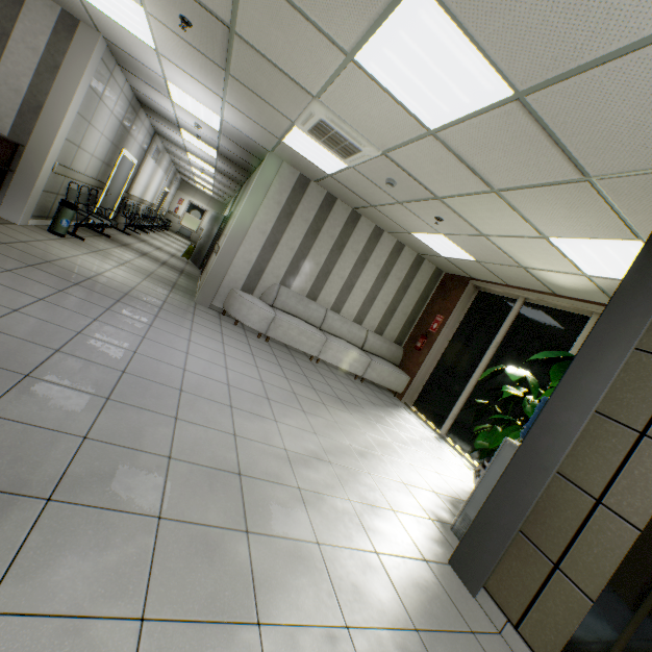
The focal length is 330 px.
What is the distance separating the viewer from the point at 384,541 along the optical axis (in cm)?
255

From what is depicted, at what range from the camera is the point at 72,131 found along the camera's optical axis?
5790mm

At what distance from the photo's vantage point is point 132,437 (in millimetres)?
2214

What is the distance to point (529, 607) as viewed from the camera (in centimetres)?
217

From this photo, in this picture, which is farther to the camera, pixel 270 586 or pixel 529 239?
pixel 529 239

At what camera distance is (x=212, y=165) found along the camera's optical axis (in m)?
10.9

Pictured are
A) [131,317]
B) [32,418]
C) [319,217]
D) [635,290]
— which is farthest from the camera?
[319,217]

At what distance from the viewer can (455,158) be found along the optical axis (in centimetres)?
343

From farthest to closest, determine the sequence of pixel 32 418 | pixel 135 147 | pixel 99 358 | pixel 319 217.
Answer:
1. pixel 135 147
2. pixel 319 217
3. pixel 99 358
4. pixel 32 418

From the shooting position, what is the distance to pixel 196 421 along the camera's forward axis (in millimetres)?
2772

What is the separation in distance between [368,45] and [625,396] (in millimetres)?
3152

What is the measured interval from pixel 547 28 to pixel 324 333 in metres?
5.85

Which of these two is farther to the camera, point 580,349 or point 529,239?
point 529,239

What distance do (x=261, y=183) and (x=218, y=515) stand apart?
6.03 m

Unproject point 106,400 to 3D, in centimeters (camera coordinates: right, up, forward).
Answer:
(-160, -54, 244)

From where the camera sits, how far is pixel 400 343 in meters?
8.63

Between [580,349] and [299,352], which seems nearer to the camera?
[580,349]

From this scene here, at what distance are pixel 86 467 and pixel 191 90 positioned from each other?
19.6ft

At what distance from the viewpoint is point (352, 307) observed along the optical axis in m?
7.92

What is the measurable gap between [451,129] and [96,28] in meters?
5.79

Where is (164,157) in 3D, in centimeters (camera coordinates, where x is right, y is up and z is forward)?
(-655, 681, 1347)

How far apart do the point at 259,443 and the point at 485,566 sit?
1971 mm

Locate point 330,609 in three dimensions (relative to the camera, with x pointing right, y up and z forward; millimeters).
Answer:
(24, -1491, 1762)
